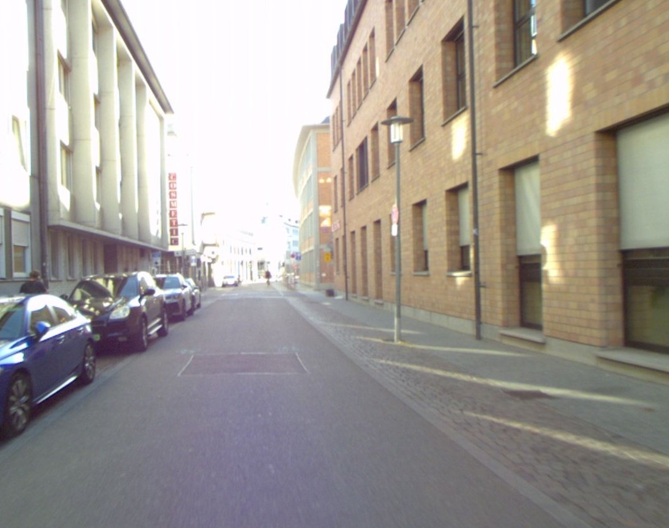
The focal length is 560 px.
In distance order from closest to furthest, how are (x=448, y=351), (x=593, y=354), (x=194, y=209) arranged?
(x=593, y=354), (x=448, y=351), (x=194, y=209)

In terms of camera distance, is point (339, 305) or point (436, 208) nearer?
point (436, 208)

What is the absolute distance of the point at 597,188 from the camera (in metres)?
8.93

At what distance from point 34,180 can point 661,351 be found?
13616mm

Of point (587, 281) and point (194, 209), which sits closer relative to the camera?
point (587, 281)

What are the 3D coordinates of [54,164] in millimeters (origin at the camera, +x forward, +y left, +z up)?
(14277, 7718, 2716)

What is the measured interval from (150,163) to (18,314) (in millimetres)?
23862

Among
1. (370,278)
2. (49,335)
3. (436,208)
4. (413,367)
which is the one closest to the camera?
(49,335)

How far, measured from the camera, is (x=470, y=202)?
13.3 metres

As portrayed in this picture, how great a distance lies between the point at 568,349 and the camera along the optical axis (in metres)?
9.68

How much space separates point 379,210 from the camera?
884 inches

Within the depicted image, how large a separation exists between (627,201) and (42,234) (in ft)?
42.2

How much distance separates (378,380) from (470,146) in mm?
6647

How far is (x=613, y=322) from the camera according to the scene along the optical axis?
354 inches

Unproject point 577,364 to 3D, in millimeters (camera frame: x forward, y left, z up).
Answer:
(9479, -3618, -1556)

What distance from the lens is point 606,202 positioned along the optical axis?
8.97 meters

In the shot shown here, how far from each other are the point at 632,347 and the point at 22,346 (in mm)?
8340

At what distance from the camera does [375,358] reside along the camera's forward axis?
10989 mm

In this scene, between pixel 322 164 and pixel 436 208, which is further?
pixel 322 164

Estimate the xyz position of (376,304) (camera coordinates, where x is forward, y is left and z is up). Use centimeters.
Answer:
(2360, -144, -168)

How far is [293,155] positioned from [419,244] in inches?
1712

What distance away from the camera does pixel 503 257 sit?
468 inches

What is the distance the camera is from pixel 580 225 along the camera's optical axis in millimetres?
9336
